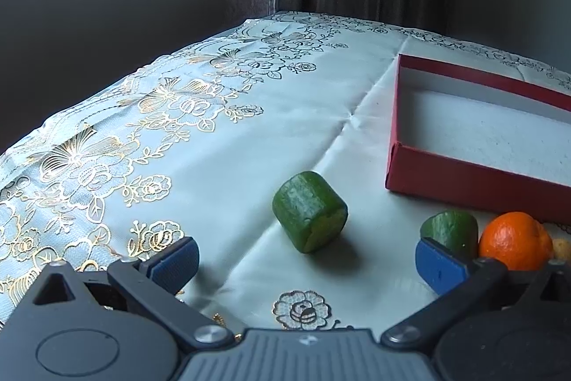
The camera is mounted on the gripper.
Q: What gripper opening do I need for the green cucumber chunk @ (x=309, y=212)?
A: 3.2 cm
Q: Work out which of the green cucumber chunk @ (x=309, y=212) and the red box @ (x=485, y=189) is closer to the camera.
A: the green cucumber chunk
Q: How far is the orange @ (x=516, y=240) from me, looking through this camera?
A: 13.1 cm
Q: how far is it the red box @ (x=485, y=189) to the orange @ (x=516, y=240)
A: 5.3 cm
